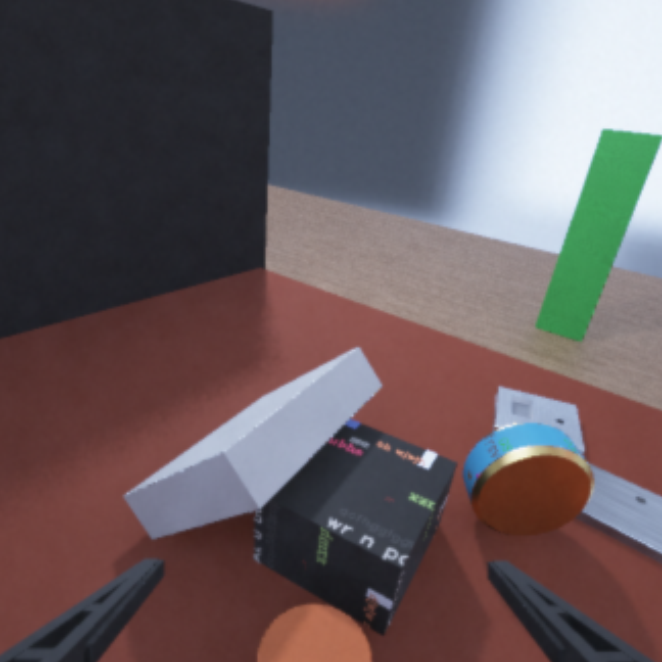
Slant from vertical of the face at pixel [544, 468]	0 degrees
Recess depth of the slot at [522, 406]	7 mm
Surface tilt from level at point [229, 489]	90 degrees
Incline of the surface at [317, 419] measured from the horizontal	47 degrees
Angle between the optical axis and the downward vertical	65 degrees
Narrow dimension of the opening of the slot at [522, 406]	21 mm
